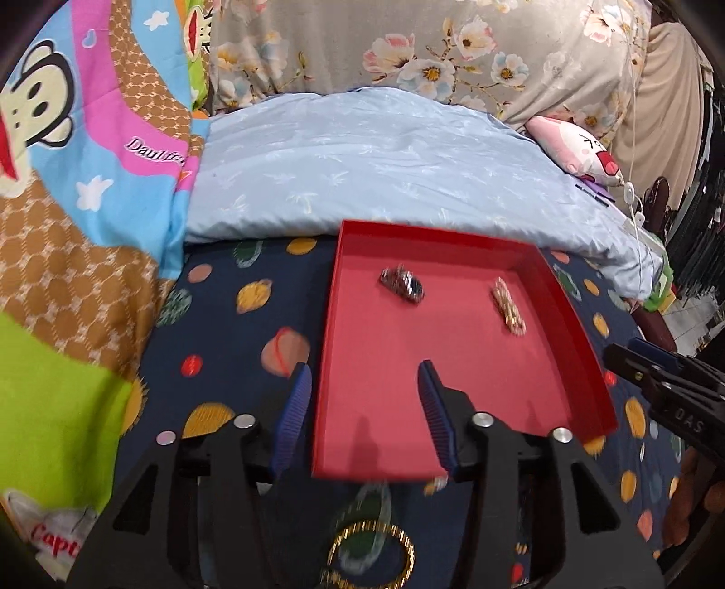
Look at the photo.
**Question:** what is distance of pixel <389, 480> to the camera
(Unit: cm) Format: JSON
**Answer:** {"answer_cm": 16.2}

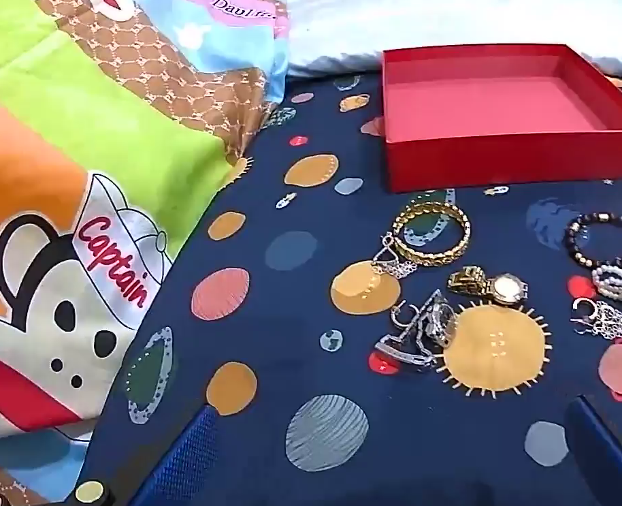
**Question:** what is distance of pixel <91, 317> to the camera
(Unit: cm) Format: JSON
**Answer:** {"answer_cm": 28.9}

